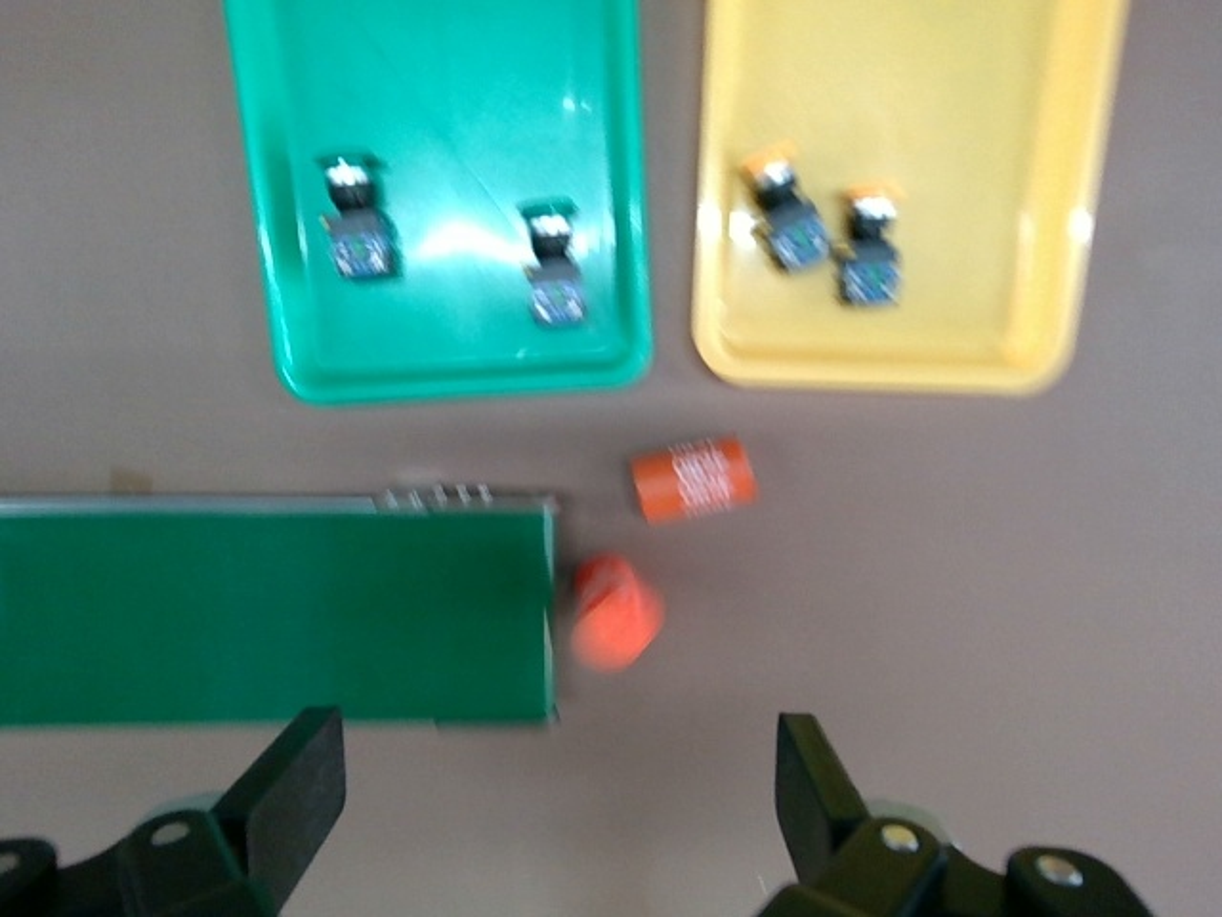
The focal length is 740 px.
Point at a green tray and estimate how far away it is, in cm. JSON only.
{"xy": [493, 106], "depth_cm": 48.9}
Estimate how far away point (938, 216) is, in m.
0.517
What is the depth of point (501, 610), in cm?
48.7
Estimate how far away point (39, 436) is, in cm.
51.7
